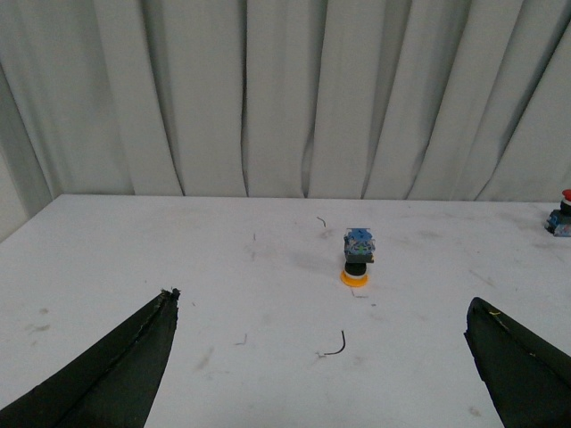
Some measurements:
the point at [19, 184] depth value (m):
0.59
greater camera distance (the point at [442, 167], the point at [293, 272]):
point at [442, 167]
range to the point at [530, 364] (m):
0.08
